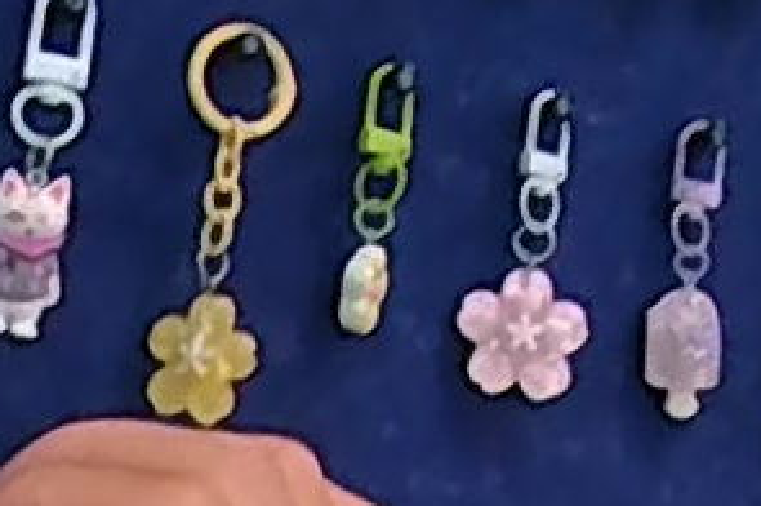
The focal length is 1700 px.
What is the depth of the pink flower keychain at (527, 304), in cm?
38.0
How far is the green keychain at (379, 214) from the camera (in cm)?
36.1
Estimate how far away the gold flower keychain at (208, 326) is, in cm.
34.1
